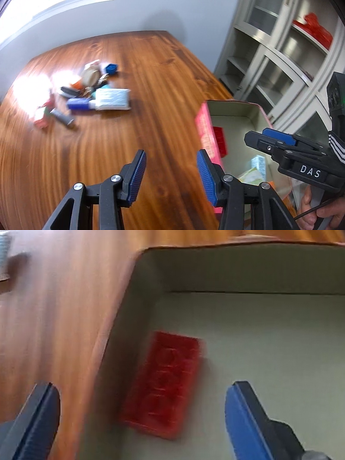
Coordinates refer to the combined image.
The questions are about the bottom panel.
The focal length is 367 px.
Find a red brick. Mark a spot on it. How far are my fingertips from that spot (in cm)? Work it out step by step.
Where the fingertips would meet: pixel (144, 397), depth ≈ 12.9 cm
Red brick: pixel (163, 392), depth ≈ 21.6 cm
Forward = object depth - fingertip depth = 21.6 - 12.9 = 8.7 cm
Right of the fingertips ≈ 1.3 cm
Down from the fingertips ≈ 2.2 cm
Total distance = √(forward² + right² + down²) = √(8.7² + 1.3² + 2.2²) = 9.1 cm
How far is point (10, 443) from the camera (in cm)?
8.6
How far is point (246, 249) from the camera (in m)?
0.22
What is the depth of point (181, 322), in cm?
26.6
